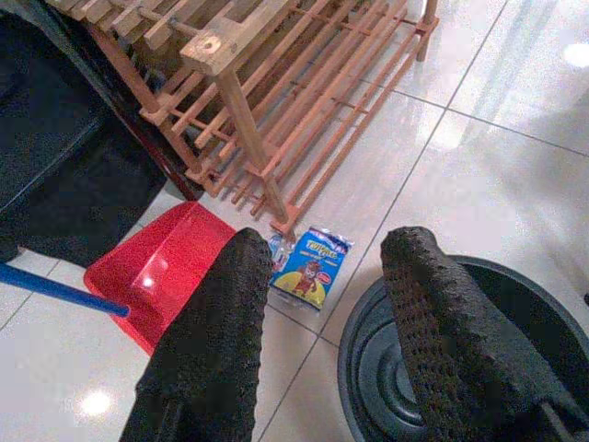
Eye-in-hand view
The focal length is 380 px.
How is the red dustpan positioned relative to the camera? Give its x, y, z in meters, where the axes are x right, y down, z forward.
-0.298, 0.109, 0.771
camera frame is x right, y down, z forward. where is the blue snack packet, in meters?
0.019, 0.102, 0.696
